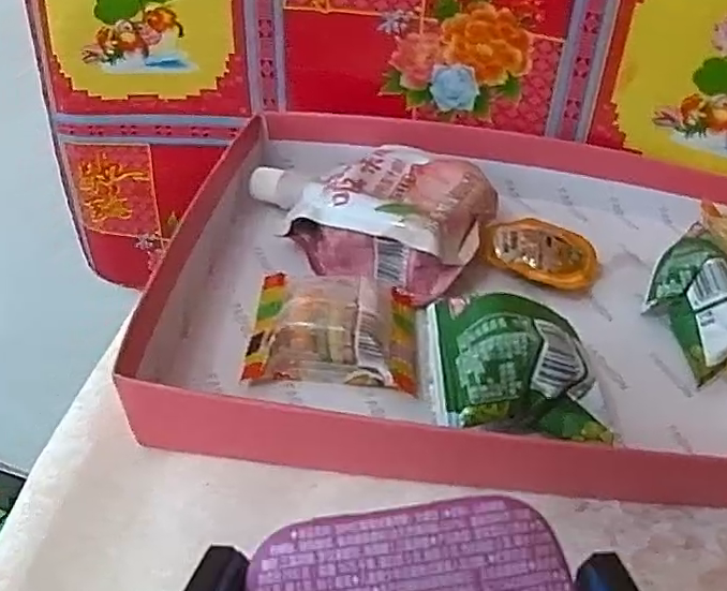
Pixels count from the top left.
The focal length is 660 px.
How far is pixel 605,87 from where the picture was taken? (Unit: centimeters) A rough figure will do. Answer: 28 cm
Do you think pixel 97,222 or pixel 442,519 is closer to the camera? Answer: pixel 442,519
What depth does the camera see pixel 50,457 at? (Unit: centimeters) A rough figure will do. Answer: 19 cm
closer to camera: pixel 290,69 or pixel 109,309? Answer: pixel 290,69
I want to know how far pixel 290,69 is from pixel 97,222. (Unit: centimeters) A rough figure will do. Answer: 17 cm
